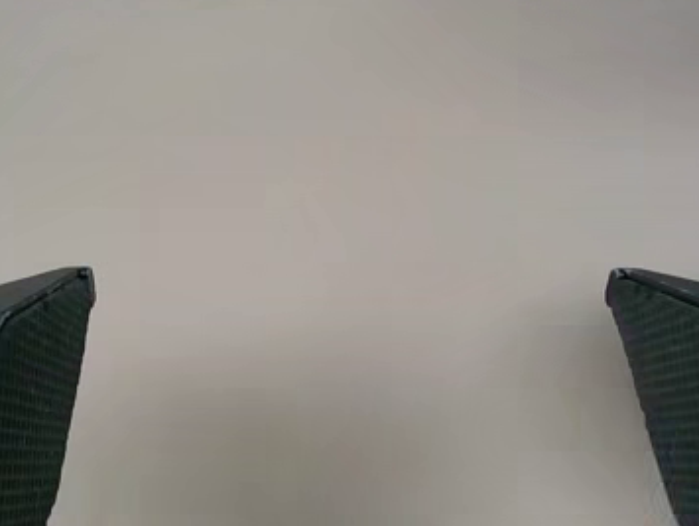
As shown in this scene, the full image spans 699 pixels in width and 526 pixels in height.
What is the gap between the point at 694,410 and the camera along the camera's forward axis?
0.290 feet

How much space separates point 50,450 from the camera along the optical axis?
0.283ft

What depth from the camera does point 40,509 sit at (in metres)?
0.081

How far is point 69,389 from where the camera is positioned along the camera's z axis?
0.093 meters

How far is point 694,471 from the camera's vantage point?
0.089 metres

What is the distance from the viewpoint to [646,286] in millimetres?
99

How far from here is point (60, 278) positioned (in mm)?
90

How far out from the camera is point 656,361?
0.097 meters
